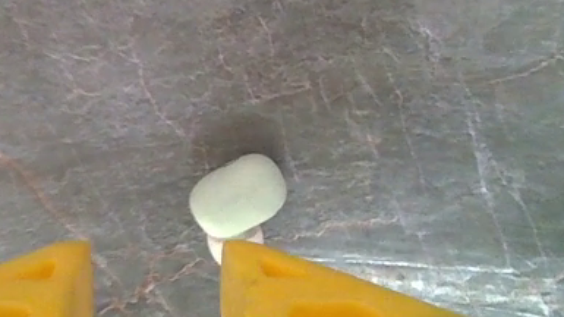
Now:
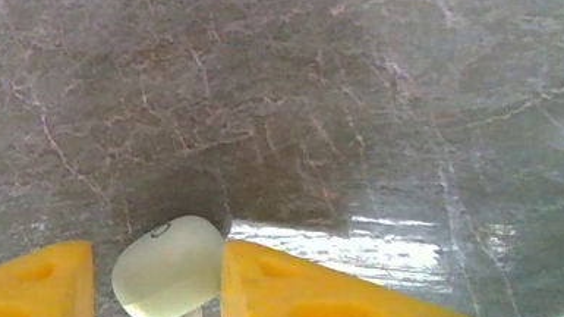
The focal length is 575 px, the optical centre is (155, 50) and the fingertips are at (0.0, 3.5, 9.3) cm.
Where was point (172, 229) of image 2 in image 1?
[240, 163]
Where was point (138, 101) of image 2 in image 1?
[216, 59]
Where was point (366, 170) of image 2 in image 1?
[405, 120]
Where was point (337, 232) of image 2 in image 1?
[379, 174]
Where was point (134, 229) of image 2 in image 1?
[210, 167]
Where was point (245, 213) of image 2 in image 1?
[301, 155]
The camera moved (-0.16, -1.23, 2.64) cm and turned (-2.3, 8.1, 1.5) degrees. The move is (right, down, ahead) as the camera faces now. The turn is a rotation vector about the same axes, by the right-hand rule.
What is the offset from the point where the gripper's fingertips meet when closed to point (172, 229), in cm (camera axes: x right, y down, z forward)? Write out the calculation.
Match in image 1: (240, 163)
Lens distortion: small
With the camera's turn undone = (240, 163) rotated by (2.3, -8.1, -1.5) degrees = (160, 137)
Parallax in y = 137 - 229 = -92 px
Pixels from centre = 137 - 50 = 87 px
Depth = (focal length * move down - pixels from centre * move ahead) / parallax = (575 * (-1.23) - 87 * 2.64) / (-92) = (-707.25 - 229.68) / (-92) = -936.93 / (-92) = 10.2 cm
Right of the camera = (x - centre x) * depth / focal length = (172 - 155) * 10.2 / 575 = 0.3 cm
Down from the camera = (y - centre y) * depth / focal length = (229 - 50) * 10.2 / 575 = 3.2 cm
Offset = (right, down, depth) - fingertips = (0.3, 3.2, 10.2) - (0.0, 3.5, 9.3) = (0.3, -0.3, 0.9) cm
Would closing now pinch that exact spot? maybe
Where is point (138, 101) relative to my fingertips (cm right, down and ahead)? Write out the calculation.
Match in image 1: (216, 59)
Lens distortion: small
With the camera's turn undone = (216, 59) rotated by (2.3, -8.1, -1.5) degrees = (134, 35)
Parallax in y = 35 - 101 = -66 px
Pixels from centre = 35 - 50 = -15 px
Depth = (focal length * move down - pixels from centre * move ahead) / parallax = (575 * (-1.23) - (-15) * 2.64) / (-66) = (-707.25 - (-39.6)) / (-66) = -667.65 / (-66) = 10.1 cm
Right of the camera = (x - centre x) * depth / focal length = (138 - 155) * 10.1 / 575 = -0.3 cm
Down from the camera = (y - centre y) * depth / focal length = (101 - 50) * 10.1 / 575 = 0.9 cm
Offset = (right, down, depth) - fingertips = (-0.3, 0.9, 10.1) - (0.0, 3.5, 9.3) = (-0.3, -2.6, 0.8) cm
Would closing now pinch that exact spot? no
